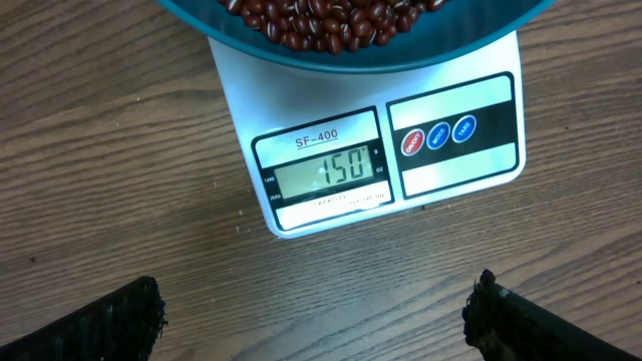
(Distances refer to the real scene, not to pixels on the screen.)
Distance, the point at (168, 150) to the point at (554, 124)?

about 233 millimetres

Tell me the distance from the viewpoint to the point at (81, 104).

about 185 millimetres

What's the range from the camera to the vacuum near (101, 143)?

I can't find the vacuum in this picture.

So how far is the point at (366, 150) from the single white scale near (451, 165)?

about 50 millimetres

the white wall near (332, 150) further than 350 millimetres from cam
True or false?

This image doesn't seem to have a white wall in it.

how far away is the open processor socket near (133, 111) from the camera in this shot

I can't find the open processor socket in this picture.

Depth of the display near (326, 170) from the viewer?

about 180 millimetres

